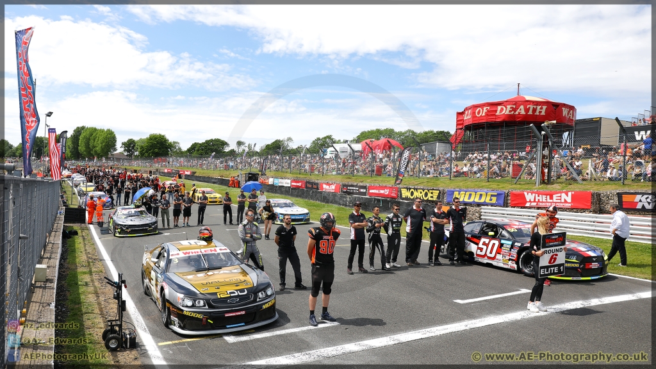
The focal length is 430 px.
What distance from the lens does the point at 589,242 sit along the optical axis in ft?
46.7

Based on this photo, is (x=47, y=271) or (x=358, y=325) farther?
(x=47, y=271)

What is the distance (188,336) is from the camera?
6.54 metres

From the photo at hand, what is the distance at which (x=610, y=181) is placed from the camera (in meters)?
16.8

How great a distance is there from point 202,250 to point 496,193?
1373cm

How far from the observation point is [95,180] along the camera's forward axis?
4341cm

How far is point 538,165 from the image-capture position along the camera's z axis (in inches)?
753

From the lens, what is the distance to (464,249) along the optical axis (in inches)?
470

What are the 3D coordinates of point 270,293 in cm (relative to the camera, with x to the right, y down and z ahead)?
(-95, 181, 713)

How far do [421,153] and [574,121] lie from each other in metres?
17.8

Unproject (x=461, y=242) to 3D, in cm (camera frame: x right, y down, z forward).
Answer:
(363, 158, 1174)

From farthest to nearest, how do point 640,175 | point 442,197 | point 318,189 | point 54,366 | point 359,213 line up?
point 318,189, point 442,197, point 640,175, point 359,213, point 54,366

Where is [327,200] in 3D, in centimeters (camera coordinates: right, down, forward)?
(-6, 102, 2798)

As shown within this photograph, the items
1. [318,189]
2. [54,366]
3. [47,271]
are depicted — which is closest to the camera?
[54,366]

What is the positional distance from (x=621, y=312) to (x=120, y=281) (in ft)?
27.1

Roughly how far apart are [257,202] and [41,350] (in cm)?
1699

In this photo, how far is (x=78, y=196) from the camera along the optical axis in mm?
30969

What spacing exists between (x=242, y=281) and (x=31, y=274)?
12.6 feet

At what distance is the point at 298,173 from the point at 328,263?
98.7 feet

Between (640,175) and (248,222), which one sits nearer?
(248,222)

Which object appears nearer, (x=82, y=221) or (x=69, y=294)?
(x=69, y=294)

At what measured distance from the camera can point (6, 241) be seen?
16.7 feet

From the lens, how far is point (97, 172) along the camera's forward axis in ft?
176
